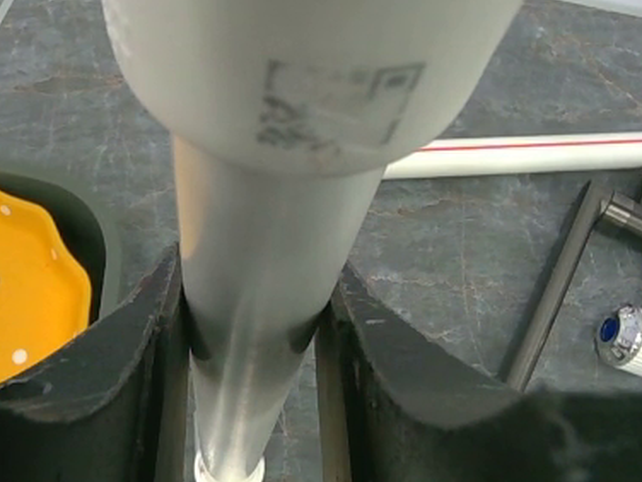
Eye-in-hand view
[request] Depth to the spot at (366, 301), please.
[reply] 11.6 centimeters
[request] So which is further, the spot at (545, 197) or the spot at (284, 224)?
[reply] The spot at (545, 197)
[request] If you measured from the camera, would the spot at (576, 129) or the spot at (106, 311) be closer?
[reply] The spot at (106, 311)
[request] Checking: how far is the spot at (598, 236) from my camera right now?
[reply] 46.4 centimeters
